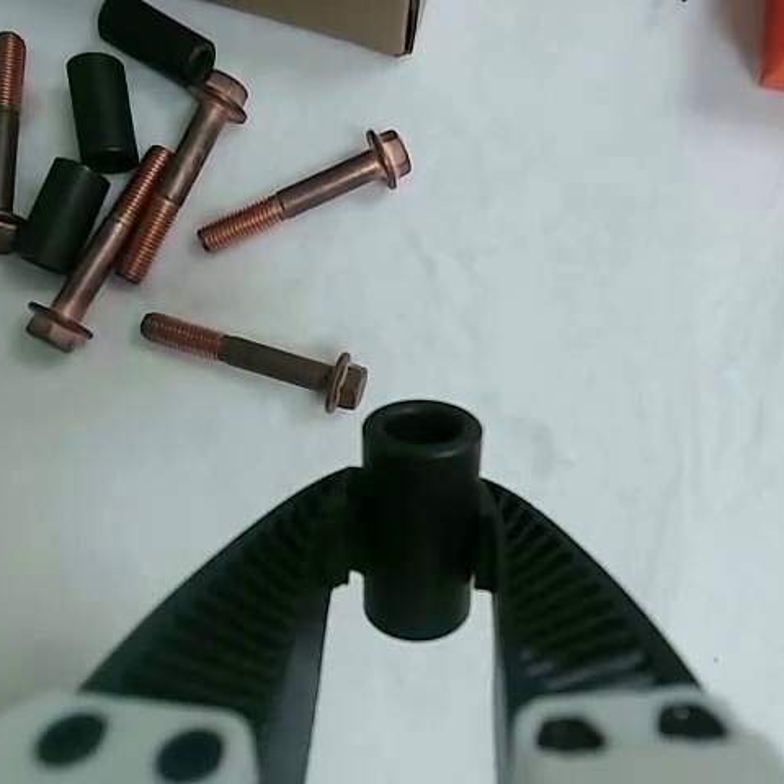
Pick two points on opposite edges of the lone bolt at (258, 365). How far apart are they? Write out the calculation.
True size ≈ 6.6 cm
Opposite edges: (164, 345), (364, 388)
Apparent size = √((364 - 164)² + (388 - 345)²) = 205 px
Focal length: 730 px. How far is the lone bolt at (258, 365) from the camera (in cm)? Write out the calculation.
Depth = focal length · true size / apparent size = 730 · 6.6 / 205 = 23.5 cm
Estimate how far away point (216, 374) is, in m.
0.245
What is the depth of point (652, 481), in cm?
25.4
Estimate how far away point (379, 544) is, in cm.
13.3
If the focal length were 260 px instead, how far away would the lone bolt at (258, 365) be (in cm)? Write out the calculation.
Depth = focal length · true size / apparent size = 260 · 6.6 / 205 = 8.4 cm
